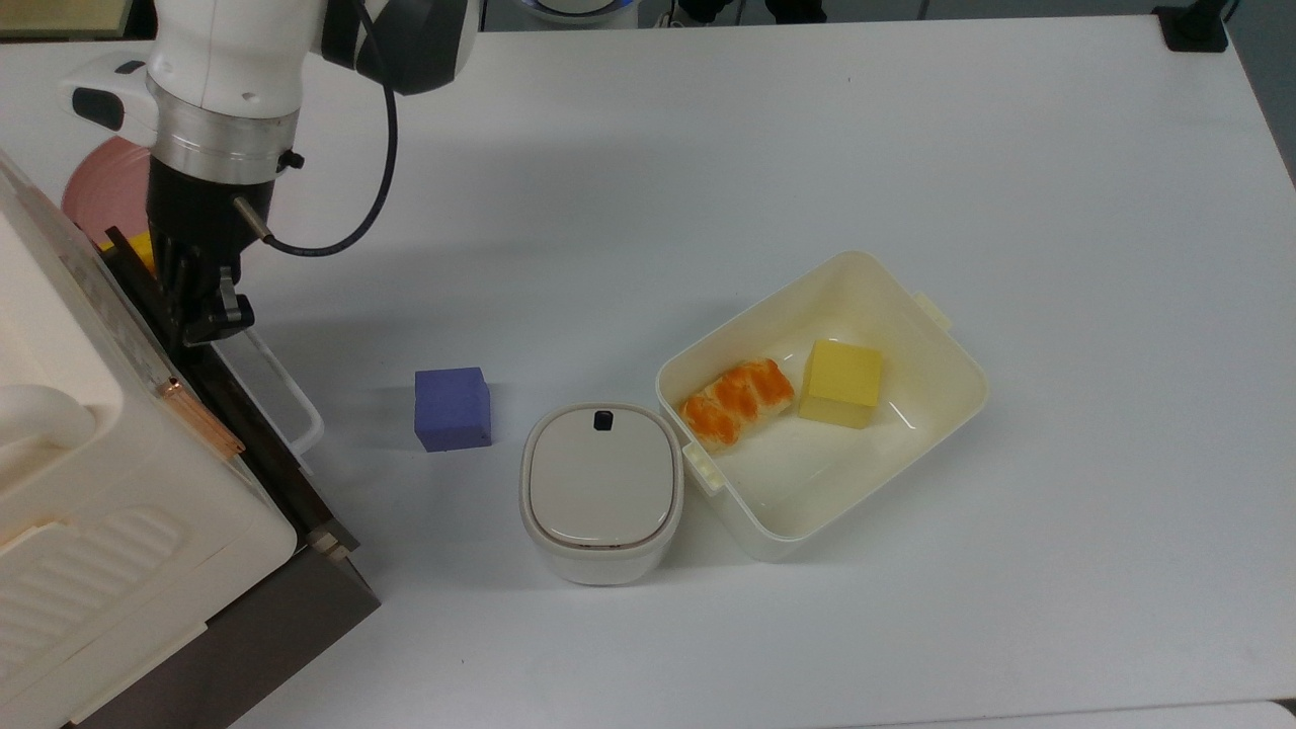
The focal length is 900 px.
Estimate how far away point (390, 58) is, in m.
0.587
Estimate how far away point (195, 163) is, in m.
0.538
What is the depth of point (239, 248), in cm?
59.5
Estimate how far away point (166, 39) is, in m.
0.507
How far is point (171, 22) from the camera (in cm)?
49.6
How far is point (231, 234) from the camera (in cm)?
58.4
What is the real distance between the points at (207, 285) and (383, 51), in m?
0.194
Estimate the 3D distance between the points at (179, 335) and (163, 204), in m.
0.122
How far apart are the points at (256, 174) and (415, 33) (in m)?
0.134
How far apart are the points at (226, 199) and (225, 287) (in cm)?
6.6
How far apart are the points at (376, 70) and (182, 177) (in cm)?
14.0
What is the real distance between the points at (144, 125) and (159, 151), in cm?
1.6
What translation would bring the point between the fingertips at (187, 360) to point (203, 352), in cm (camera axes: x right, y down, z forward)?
1.8, -0.6, -1.3
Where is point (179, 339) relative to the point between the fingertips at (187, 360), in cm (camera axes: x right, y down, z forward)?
0.7, -1.5, -2.6
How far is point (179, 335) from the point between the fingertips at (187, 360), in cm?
3.4
